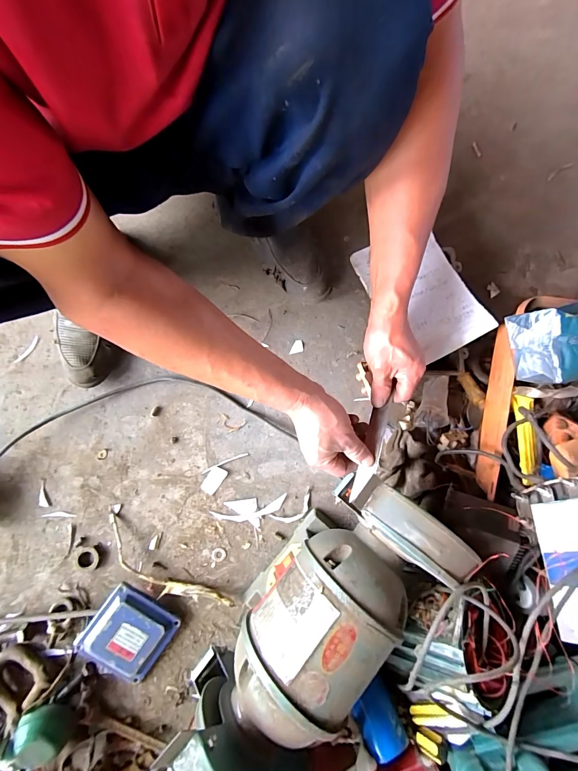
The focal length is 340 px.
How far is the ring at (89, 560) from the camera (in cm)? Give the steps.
Opposite edges: (88, 546), (88, 571)
Actual size ≈ 3.9 cm
Size in pixels = 571 - 546 = 25 px
Distance = focal length * actual size / size in pixels = 340 * 3.9 / 25 = 53.0 cm
